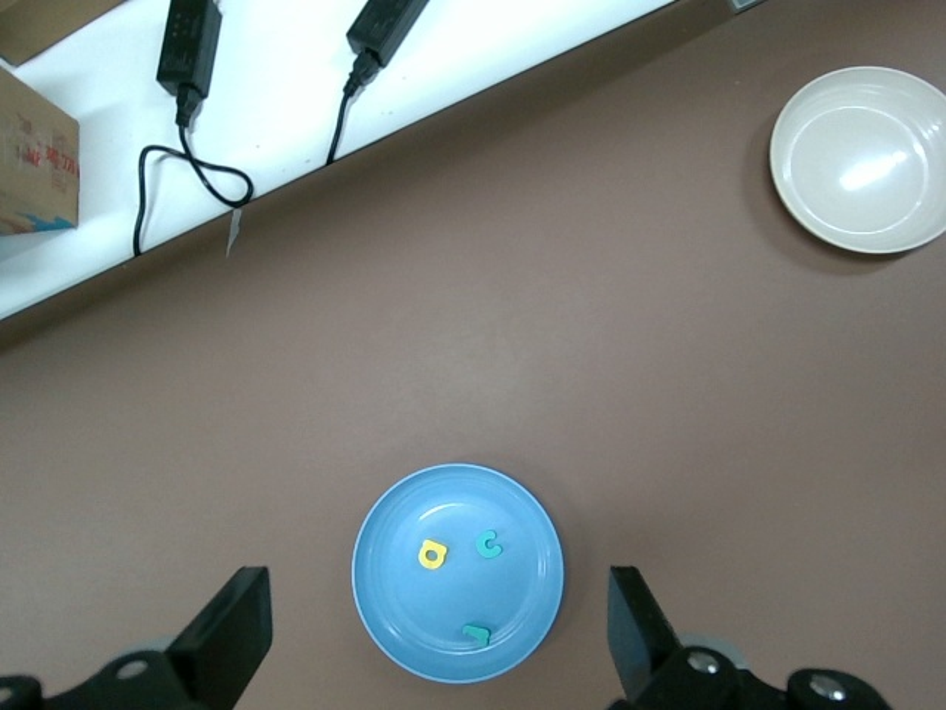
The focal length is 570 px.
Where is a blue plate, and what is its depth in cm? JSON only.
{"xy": [458, 614], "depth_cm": 54.1}
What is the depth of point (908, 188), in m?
0.57
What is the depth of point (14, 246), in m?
0.62
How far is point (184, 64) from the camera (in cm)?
61.0
